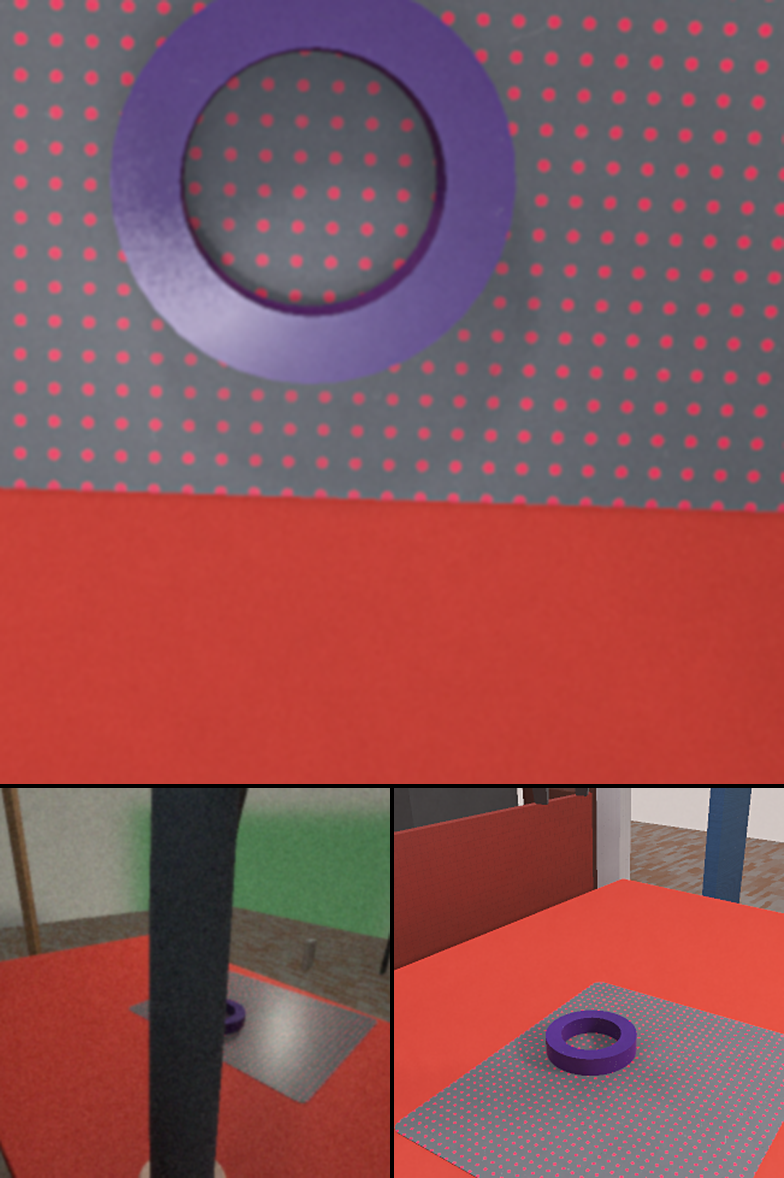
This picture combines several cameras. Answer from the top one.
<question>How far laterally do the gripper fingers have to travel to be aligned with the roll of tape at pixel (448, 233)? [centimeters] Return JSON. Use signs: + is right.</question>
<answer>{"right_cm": 3.7}</answer>
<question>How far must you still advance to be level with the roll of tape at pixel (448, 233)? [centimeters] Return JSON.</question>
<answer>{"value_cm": 28.2}</answer>
